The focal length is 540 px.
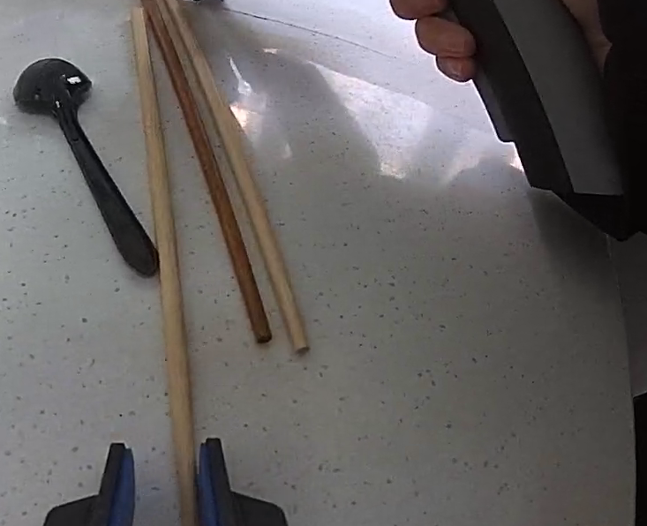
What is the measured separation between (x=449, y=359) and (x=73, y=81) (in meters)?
0.176

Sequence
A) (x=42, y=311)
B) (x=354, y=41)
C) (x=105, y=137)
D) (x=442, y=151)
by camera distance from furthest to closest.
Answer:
(x=354, y=41), (x=442, y=151), (x=105, y=137), (x=42, y=311)

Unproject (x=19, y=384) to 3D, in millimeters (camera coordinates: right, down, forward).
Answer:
(-79, 32, 125)

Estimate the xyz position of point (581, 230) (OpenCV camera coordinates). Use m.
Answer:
(0.124, -0.018, 0.237)

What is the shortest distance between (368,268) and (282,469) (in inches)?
2.97

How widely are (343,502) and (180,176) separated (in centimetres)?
12.1

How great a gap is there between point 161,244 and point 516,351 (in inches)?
4.92

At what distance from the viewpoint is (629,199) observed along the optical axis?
17.6 cm

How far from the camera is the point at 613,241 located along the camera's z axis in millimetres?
240

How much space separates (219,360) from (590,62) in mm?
160

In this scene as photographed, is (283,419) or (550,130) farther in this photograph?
(550,130)

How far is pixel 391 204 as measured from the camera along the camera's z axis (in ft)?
0.676

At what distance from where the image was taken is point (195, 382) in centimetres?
14.1

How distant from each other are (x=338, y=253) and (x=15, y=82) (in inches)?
6.14

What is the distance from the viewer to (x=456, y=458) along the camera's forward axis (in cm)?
15.0

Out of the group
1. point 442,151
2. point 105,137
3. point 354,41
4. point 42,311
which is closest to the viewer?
point 42,311

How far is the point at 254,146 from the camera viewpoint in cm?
20.5

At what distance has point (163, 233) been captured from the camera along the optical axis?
166 mm

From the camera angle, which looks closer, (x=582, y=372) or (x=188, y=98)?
(x=582, y=372)

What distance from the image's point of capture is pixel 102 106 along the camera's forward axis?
201 mm

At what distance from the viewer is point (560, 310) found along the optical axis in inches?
7.90

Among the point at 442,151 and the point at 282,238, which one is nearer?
the point at 282,238

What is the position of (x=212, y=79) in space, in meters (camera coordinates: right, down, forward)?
(-0.044, -0.080, 0.223)
